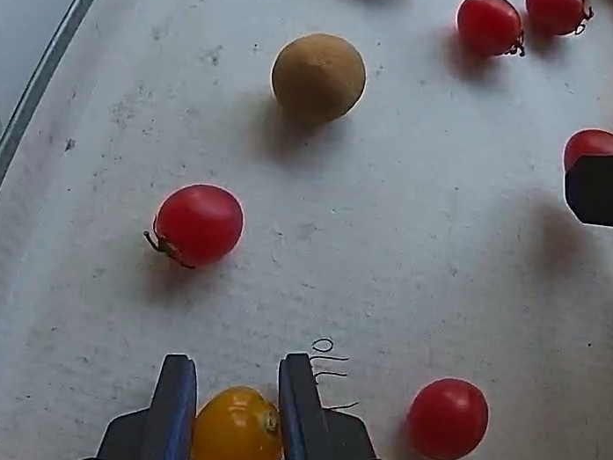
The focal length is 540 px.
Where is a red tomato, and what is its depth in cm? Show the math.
Position in the image: (197, 227)
Endpoints: (179, 263), (217, 186)
Span in the image = √((217 − 179)² + (263 − 186)²) = 86 px
Real span ≈ 2.0 cm
Distance = focal length × real span ÷ span in the image = 540 × 2.0 ÷ 86 = 12.6 cm
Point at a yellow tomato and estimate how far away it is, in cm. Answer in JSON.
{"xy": [236, 441], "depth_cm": 10.8}
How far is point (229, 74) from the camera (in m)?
0.157
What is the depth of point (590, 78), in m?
0.171
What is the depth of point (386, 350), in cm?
13.6
